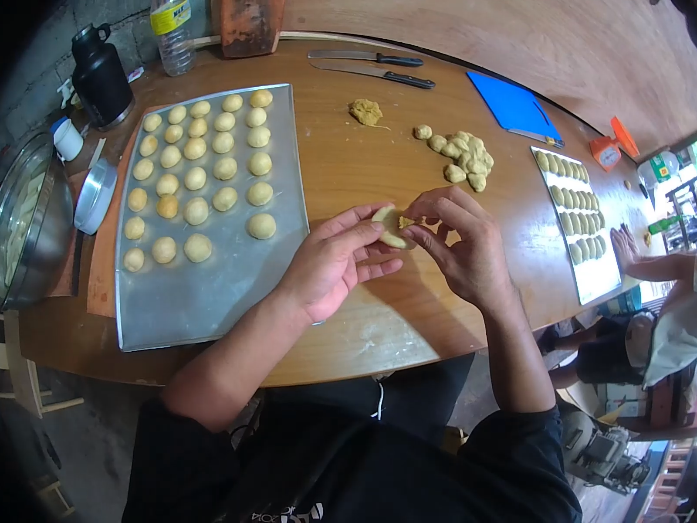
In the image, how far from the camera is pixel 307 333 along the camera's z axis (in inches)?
14.29

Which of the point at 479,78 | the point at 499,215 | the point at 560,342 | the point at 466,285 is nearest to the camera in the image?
the point at 466,285

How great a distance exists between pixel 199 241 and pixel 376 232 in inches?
9.13

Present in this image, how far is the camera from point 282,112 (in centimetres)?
42.6

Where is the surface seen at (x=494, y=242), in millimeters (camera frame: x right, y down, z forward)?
(139, -19, 229)

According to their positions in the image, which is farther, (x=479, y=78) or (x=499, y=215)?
(x=479, y=78)

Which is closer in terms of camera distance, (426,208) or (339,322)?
(426,208)

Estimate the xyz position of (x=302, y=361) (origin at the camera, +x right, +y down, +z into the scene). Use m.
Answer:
(-0.066, 0.139, 0.356)

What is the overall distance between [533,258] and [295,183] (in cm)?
50.3

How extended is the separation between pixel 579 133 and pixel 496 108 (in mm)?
630

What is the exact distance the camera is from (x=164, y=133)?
36.9cm

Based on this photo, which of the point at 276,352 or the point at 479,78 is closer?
the point at 276,352

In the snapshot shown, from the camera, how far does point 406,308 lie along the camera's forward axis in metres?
0.40

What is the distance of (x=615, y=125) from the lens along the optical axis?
0.56 meters

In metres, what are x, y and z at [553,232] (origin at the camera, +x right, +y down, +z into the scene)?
(0.499, -0.073, 0.514)

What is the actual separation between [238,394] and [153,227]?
0.27 metres

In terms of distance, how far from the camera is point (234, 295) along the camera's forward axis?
333 mm

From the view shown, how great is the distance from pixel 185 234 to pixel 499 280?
0.41 meters

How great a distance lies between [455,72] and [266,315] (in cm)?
80.7

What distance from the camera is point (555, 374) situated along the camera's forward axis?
5.047 feet

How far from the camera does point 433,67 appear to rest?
1.923 ft

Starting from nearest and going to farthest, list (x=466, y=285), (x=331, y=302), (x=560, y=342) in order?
(x=466, y=285) < (x=331, y=302) < (x=560, y=342)

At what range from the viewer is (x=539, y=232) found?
1.661 feet
